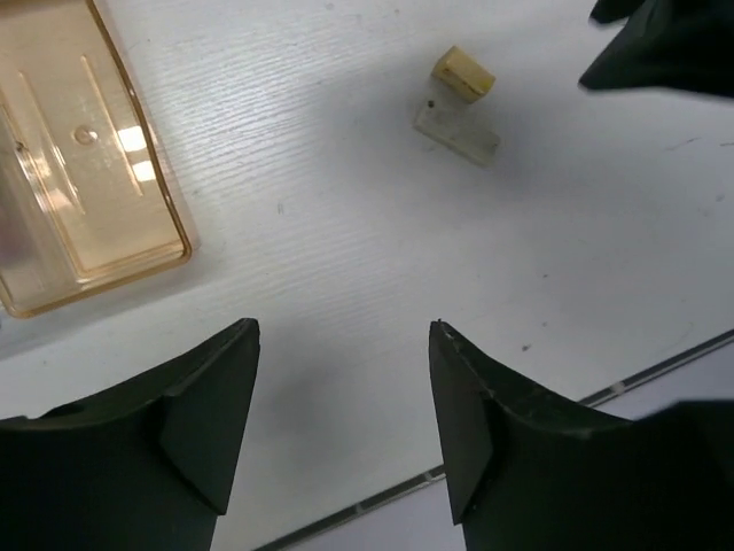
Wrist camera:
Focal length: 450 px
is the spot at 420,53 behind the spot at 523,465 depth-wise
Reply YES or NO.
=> YES
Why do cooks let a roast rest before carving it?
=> Resting helps the meat hold on to its juices when it is cut.
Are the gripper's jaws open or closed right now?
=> They are open.
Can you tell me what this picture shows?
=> A dark gripper is held over a scuffed white surface with a clear amber tray on the left and two small blocks, one yellowish and one pale grey, near the top.
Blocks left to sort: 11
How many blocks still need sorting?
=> 11 blocks
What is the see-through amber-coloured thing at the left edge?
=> It is a shallow, clear amber plastic tray with rounded corners.
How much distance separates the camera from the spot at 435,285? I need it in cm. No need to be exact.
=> Maybe 30 centimeters.
